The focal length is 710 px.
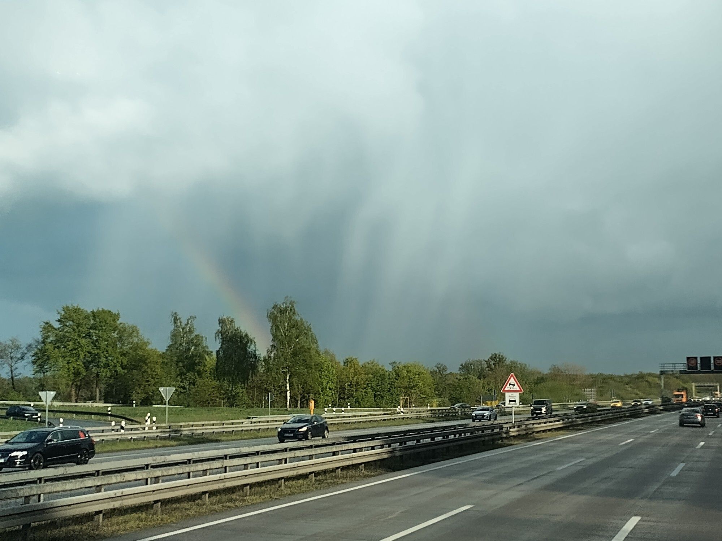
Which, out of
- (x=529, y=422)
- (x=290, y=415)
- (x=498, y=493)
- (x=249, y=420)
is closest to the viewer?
(x=498, y=493)

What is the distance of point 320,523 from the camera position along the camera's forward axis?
40.5 feet

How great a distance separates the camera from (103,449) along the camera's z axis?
34752 millimetres

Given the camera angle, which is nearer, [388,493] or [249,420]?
[388,493]

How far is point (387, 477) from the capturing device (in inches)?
803

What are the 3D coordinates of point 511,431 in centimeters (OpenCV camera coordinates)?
(800, 856, 3787)

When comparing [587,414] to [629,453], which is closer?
[629,453]

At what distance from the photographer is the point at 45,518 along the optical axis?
10946 millimetres

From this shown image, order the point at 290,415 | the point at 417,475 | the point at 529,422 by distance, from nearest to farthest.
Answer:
the point at 417,475, the point at 529,422, the point at 290,415

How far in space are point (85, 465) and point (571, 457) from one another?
19055mm

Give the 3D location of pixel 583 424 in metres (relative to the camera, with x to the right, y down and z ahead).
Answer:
(17.15, 11.89, 55.18)

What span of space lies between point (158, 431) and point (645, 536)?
34216mm

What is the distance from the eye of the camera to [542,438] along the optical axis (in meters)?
40.2

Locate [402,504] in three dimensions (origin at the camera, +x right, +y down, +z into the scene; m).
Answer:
(0.85, 4.83, 14.77)

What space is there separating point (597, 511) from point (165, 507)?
8.44 metres

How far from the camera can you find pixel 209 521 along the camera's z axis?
1280 cm

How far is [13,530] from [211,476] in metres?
4.66

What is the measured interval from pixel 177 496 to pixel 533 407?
63374mm

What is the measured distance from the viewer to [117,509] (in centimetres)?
1354

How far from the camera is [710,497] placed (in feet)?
52.7

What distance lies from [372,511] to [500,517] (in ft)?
8.07

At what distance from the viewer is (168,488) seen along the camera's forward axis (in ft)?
45.5

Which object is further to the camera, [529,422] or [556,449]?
[529,422]
